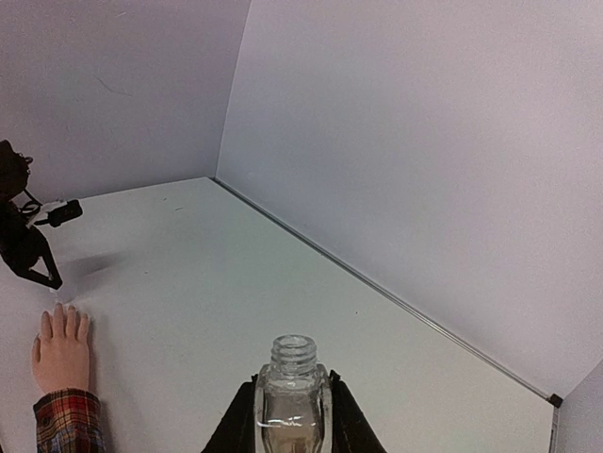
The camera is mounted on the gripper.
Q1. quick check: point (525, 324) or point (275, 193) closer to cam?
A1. point (525, 324)

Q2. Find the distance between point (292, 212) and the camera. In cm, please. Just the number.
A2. 85.8

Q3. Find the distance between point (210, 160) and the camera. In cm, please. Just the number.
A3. 101.1

